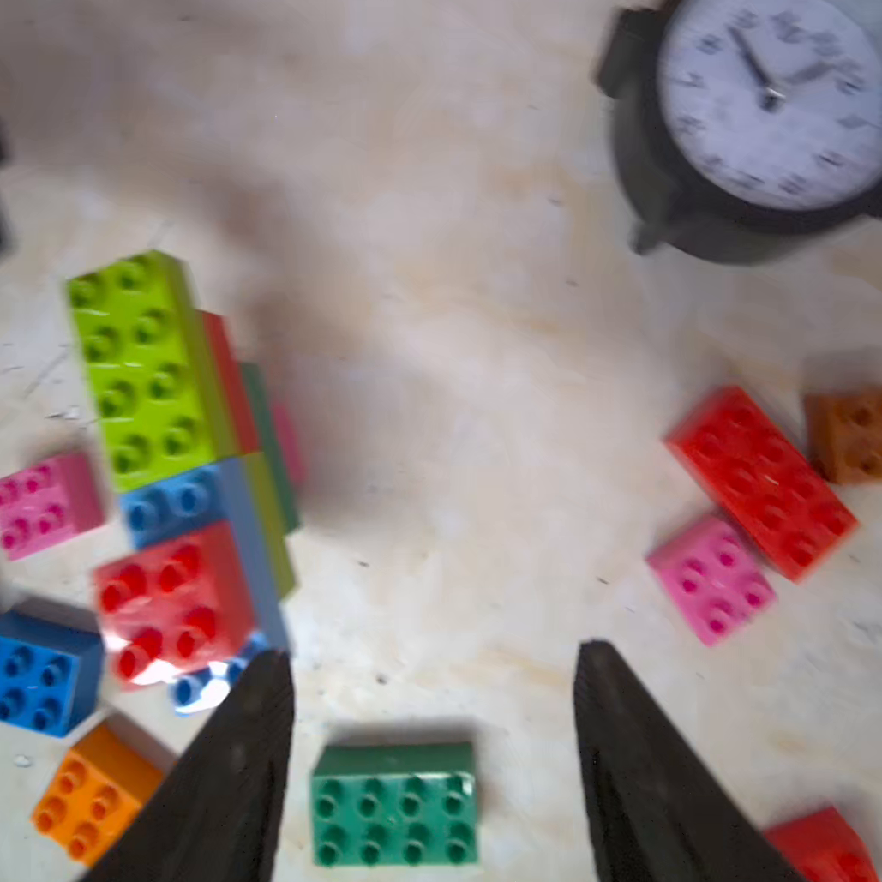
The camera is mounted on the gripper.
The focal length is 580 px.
Operator: Gripper needs to go left or right to reach the green brick at pixel (393, 801)?
1) right
2) left
Robot: 2
Operator: Given the gripper's current pointing direction, how far ahead of the fingertips is the green brick at pixel (393, 801)?
1) 12.1cm
2) 3.4cm
3) 6.5cm
4) 1.8cm
Robot: 3
Operator: Compute the up-down displacement of the green brick at pixel (393, 801) from the gripper's pointing axis in the end effector's frame.
1) down 14.6cm
2) up 14.6cm
Robot: 1
